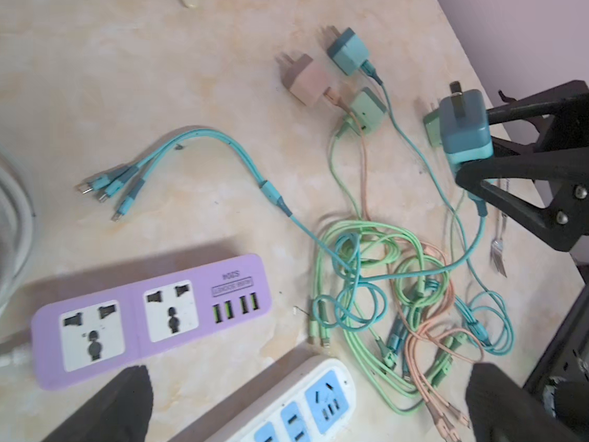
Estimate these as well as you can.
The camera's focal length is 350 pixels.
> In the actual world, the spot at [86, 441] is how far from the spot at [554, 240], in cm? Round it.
25 cm
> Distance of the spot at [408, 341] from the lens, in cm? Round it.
39 cm
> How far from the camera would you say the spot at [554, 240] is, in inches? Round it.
8 in
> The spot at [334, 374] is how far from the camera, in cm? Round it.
32 cm
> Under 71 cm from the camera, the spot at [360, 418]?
Yep
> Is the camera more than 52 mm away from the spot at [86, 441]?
Yep
